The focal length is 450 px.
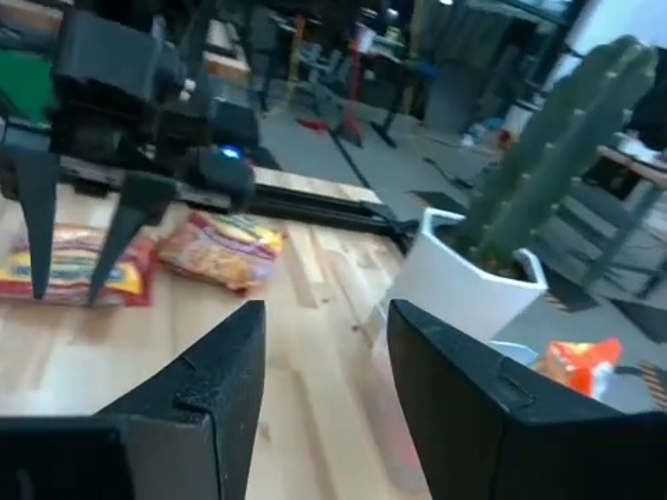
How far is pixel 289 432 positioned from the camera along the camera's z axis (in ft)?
1.213

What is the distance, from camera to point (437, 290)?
17.89 inches

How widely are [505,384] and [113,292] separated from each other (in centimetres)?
39.2

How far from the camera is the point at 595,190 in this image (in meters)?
3.399

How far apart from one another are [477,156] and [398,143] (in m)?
1.193

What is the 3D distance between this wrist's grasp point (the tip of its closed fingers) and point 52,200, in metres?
0.191

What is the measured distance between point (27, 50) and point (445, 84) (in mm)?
4657

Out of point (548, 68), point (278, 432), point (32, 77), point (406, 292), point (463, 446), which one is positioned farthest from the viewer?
point (548, 68)

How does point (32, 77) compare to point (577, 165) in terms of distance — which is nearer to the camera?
point (577, 165)

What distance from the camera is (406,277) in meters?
0.486

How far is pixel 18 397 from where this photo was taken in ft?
1.002

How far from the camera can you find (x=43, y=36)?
1.386 m

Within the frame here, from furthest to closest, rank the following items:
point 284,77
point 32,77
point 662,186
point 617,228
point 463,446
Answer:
point 284,77 → point 617,228 → point 662,186 → point 32,77 → point 463,446

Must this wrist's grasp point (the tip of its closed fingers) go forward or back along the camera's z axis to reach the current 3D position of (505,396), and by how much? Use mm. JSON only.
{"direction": "back", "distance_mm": 45}

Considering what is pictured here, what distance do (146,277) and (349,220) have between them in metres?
0.377

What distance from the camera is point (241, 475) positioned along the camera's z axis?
77mm

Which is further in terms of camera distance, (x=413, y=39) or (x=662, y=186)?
(x=413, y=39)

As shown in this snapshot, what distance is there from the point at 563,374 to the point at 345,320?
0.225m

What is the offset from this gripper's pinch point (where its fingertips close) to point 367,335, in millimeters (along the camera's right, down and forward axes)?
(36, 78, 407)

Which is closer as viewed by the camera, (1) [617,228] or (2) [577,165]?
(2) [577,165]

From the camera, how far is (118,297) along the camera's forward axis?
393 millimetres

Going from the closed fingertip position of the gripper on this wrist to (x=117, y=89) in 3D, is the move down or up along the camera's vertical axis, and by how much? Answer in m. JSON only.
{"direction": "up", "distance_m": 0.095}

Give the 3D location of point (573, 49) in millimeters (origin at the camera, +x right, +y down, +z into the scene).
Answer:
(2573, -2164, 5080)

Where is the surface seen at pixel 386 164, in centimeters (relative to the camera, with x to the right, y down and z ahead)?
(45.9, -74.5, 401.5)

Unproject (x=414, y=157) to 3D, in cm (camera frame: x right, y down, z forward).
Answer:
(78.5, -90.3, 452.0)

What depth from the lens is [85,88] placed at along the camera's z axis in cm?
21.0

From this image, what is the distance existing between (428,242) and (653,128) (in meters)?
3.906
